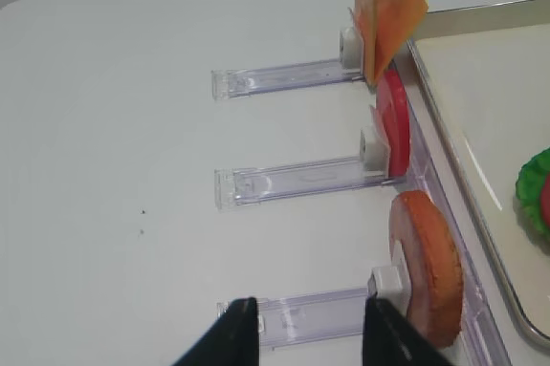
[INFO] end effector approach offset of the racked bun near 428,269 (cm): 11
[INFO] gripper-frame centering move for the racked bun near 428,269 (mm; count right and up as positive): (63, -49)
